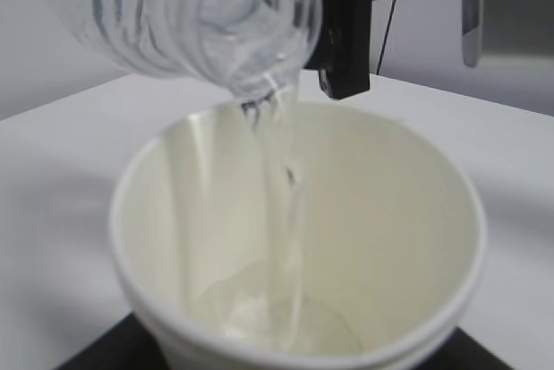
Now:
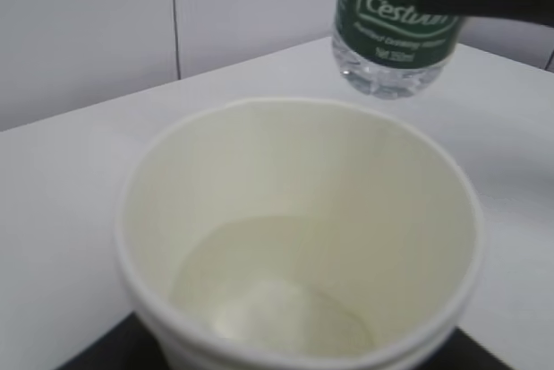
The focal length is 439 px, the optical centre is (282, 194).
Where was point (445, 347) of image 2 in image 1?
on the gripper
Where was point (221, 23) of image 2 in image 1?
[28, 59]
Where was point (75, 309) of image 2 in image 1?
out of view
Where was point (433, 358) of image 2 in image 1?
on the gripper
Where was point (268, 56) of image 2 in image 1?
[96, 88]
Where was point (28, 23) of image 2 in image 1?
out of view
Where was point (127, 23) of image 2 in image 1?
out of view
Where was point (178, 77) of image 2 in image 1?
out of view
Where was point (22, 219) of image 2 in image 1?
out of view
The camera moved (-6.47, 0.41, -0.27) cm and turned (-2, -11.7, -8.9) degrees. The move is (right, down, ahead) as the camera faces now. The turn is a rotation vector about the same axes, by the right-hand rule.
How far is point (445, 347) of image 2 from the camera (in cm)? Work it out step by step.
In image 1: it moves with the camera, so can't triangulate
Depth ≈ 9.1 cm
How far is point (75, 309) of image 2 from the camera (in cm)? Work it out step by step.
In image 1: out of view, so can't triangulate
Depth ≈ 20.3 cm
